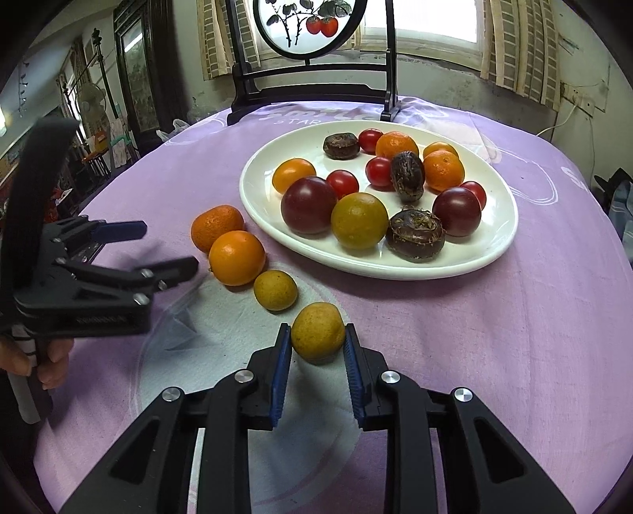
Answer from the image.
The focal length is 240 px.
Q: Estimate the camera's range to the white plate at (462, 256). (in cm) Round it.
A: 15 centimeters from the camera.
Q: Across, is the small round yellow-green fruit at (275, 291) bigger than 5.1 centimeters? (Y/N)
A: N
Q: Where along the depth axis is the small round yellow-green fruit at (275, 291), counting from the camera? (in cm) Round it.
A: Roughly 14 centimeters.
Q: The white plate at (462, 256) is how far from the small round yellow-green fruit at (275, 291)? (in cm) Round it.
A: About 13 centimeters apart.
